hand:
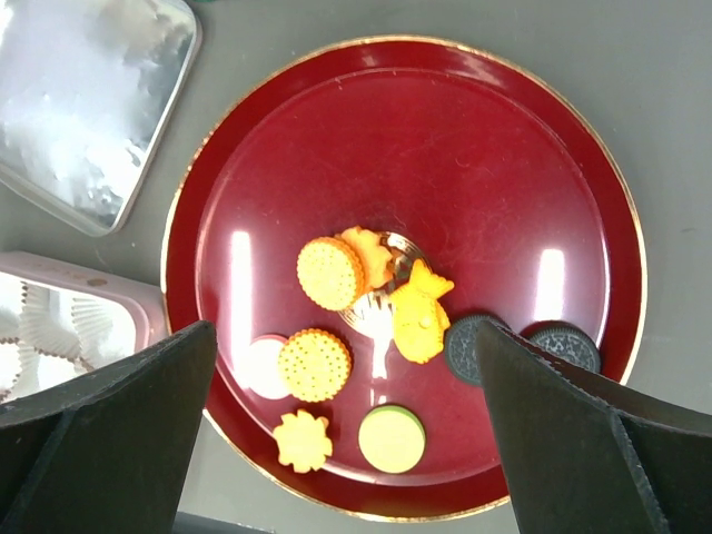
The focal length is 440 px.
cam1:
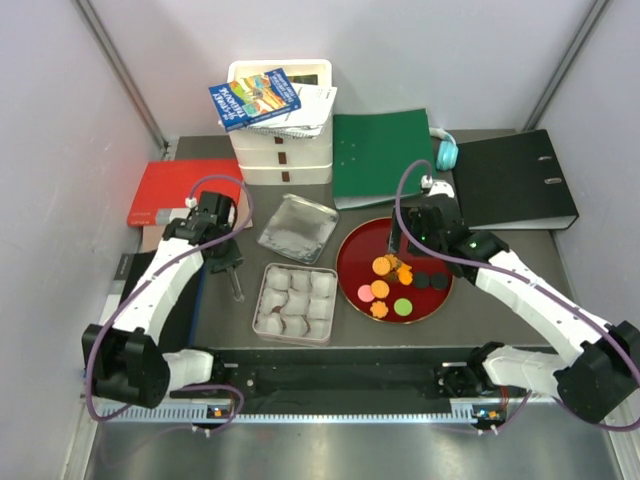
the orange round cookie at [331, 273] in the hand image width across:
48 mm
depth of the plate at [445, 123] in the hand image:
273 mm
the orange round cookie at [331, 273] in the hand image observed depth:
275 mm
